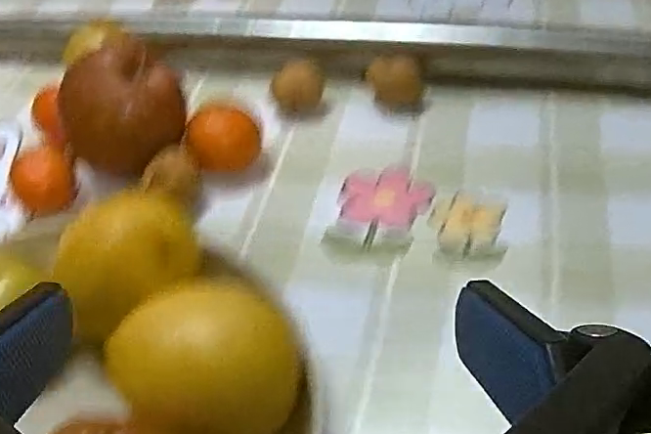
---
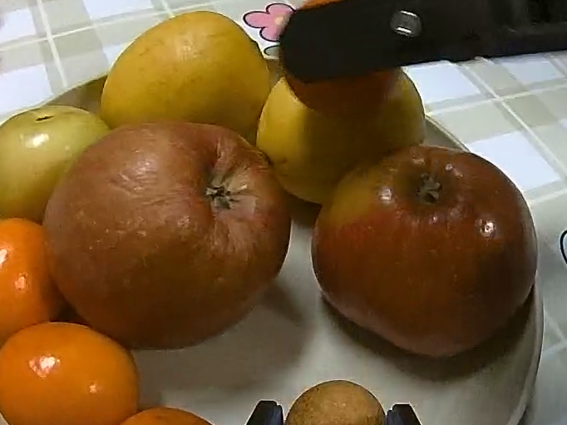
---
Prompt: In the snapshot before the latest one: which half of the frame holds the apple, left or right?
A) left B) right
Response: A

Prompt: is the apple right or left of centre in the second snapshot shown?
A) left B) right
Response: B

